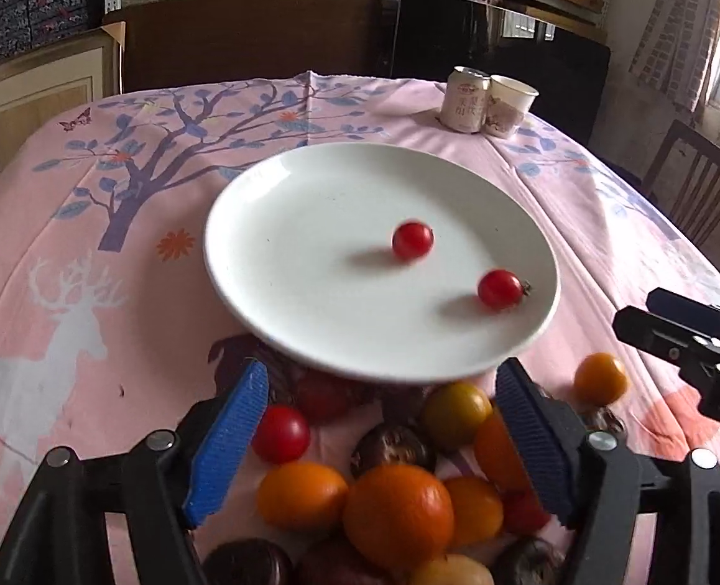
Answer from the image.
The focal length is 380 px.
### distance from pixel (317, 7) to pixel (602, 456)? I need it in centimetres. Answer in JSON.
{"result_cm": 127.2}

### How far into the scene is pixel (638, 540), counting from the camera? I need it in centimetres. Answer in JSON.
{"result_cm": 14.2}

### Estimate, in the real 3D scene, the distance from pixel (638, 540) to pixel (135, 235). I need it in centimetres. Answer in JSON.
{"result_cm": 42.0}

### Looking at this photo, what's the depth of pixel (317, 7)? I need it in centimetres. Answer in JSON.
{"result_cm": 93.5}

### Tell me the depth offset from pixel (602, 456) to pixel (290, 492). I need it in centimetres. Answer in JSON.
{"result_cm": 7.8}

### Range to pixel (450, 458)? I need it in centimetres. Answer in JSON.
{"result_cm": 18.9}

